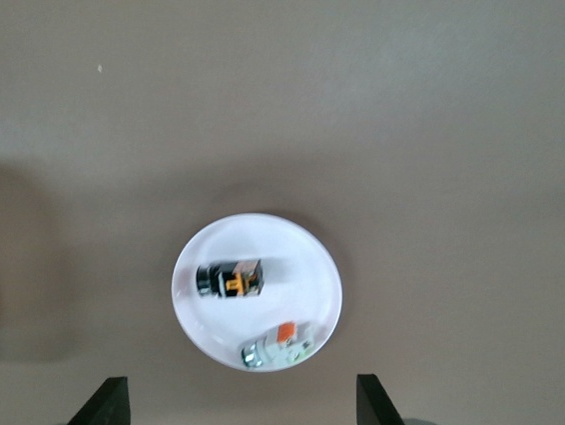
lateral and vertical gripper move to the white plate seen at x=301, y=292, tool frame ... right: 0.051 m, down: 0.026 m
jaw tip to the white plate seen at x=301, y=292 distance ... 0.263 m
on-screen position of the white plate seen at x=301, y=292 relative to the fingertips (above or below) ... above
